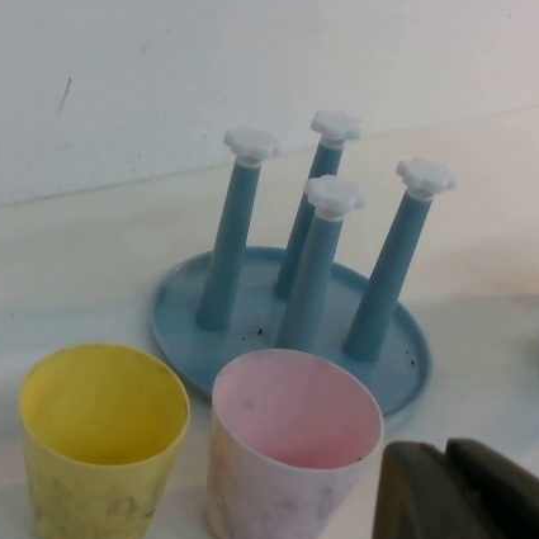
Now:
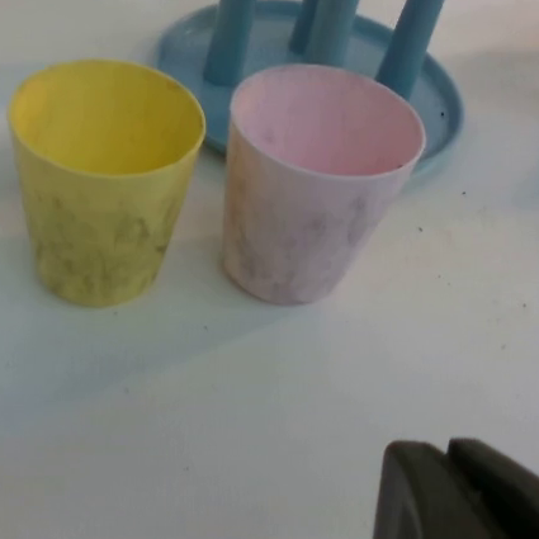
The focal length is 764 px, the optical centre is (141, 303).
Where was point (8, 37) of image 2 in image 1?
[23, 283]
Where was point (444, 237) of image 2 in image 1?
hidden
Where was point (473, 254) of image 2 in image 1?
hidden
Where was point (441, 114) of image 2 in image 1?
[412, 363]
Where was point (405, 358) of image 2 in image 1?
out of view
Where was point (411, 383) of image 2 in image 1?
out of view
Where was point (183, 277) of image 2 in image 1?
[170, 531]
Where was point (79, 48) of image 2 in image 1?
[86, 294]
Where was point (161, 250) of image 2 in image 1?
[149, 515]
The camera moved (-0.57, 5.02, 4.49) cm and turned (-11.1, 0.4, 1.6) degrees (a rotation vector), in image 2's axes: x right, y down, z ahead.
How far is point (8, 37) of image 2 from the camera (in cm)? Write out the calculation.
Same point in image 1: (23, 283)
Lens distortion: small
Without the rotation = (23, 283) rotated by (11.1, -0.4, -1.6) degrees = (12, 136)
Parallax in y = 136 − 37 = 99 px
Pixels from centre = 136 − 303 = -167 px
Depth = (focal length × move down − pixels from centre × move ahead) ÷ parallax = (764 × 5.02 − (-167) × 4.49) ÷ 99 = (3835.28 − (-749.83)) ÷ 99 = 4585.11 ÷ 99 = 46.3 cm
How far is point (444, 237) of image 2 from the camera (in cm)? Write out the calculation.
Same point in image 1: hidden, so can't triangulate
Estimated depth ≈ 40.5 cm
